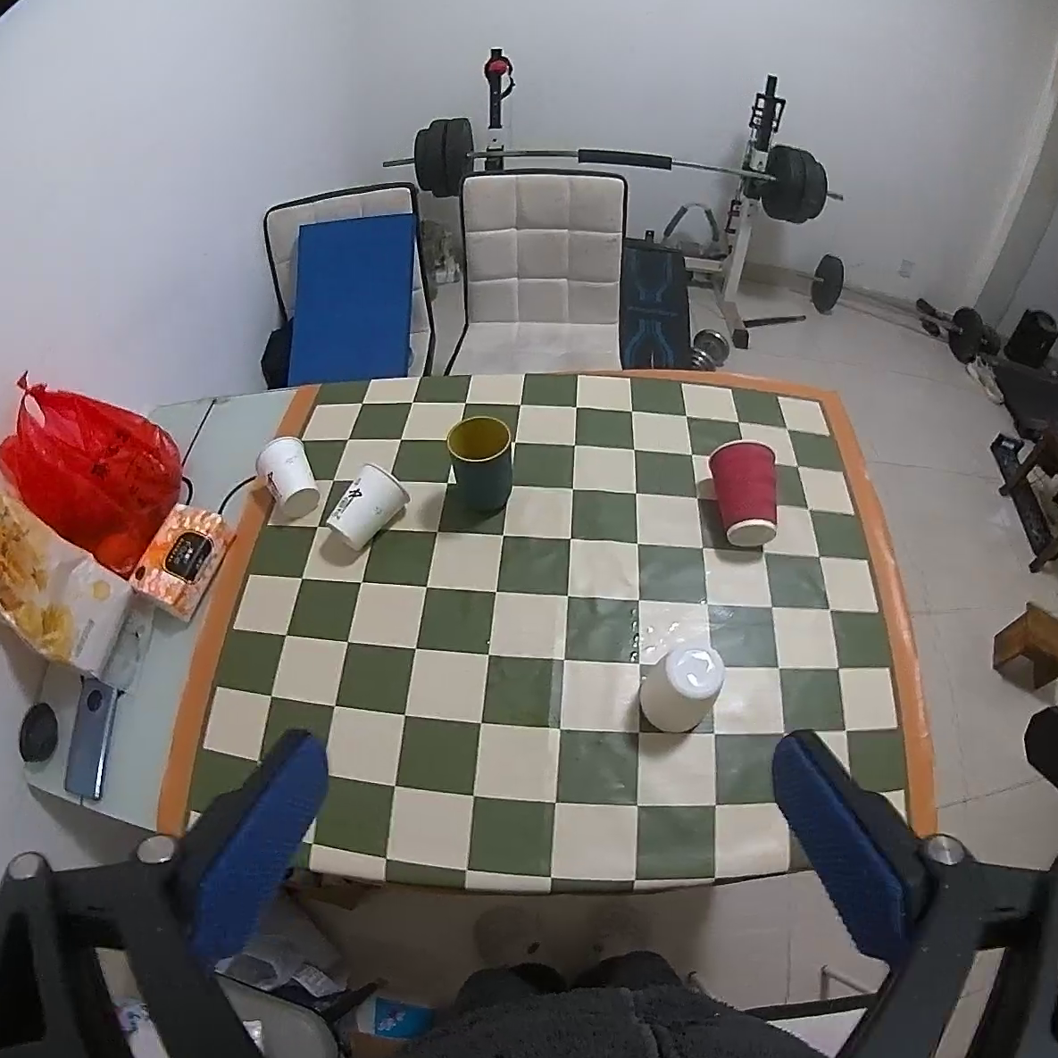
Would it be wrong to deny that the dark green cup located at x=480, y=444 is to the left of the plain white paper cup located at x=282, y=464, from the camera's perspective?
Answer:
No.
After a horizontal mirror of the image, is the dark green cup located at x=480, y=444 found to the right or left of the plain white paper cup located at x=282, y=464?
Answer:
Left.
